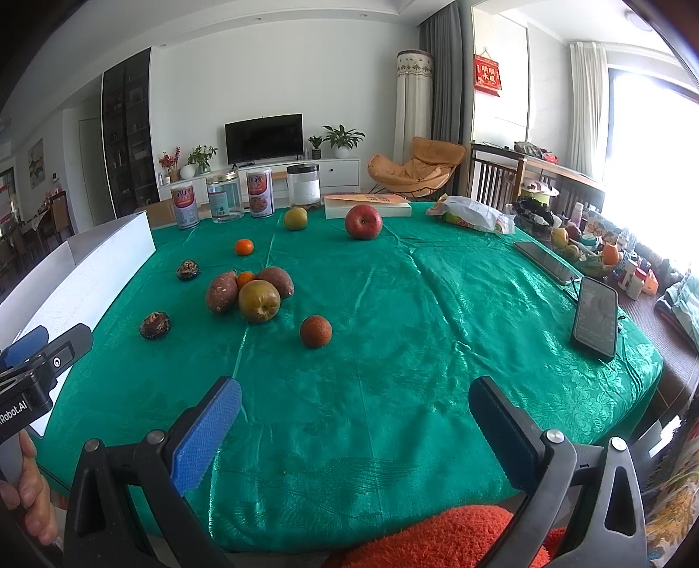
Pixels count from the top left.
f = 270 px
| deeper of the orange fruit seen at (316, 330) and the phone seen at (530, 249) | phone |
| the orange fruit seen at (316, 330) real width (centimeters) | 3.2 |
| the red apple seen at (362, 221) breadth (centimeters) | 6.6 |
